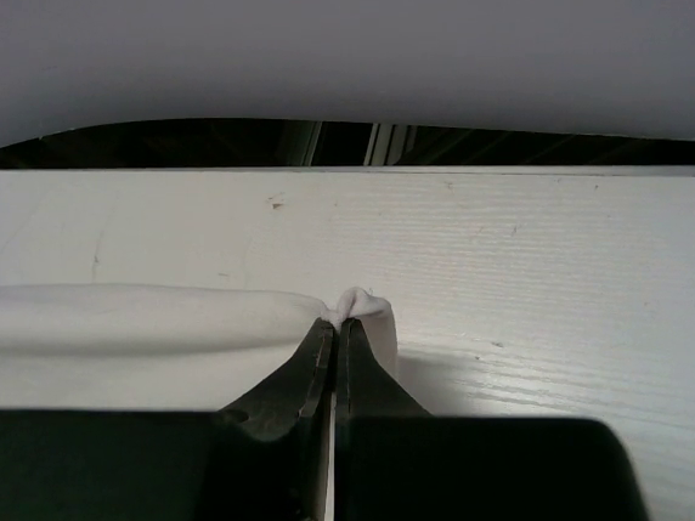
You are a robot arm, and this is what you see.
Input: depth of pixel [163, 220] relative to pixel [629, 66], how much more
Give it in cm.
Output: 11.7
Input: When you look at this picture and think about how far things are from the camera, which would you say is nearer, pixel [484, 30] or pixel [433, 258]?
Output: pixel [484, 30]
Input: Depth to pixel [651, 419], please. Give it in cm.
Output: 16.6
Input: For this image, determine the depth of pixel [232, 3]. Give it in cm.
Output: 22.2
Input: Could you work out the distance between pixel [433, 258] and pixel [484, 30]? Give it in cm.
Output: 9.8
